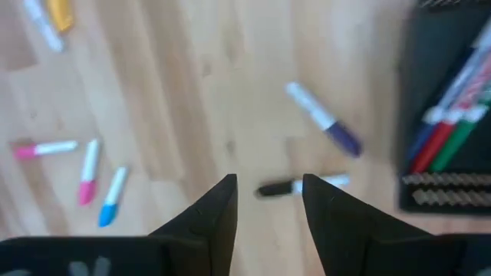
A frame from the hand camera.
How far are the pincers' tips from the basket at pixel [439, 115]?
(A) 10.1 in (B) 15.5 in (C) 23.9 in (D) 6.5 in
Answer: D
